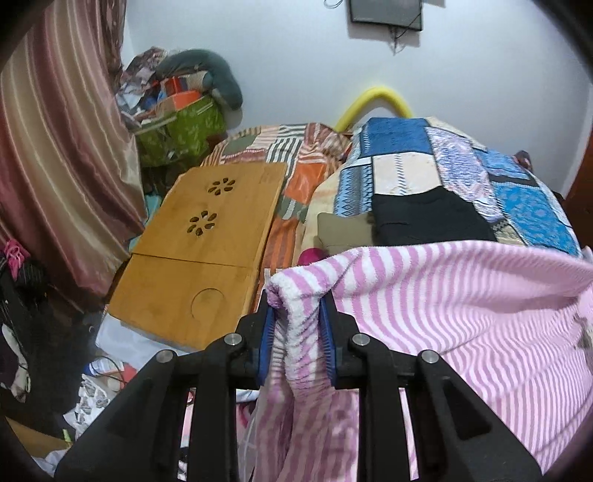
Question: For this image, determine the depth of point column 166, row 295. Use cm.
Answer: ~37.2 centimetres

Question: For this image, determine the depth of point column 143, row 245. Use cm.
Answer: ~45.7 centimetres

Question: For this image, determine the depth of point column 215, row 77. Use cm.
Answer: ~102.5 centimetres

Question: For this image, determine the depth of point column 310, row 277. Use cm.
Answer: ~11.6 centimetres

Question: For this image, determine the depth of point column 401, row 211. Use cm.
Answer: ~32.7 centimetres

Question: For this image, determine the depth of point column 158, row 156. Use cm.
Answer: ~114.0 centimetres

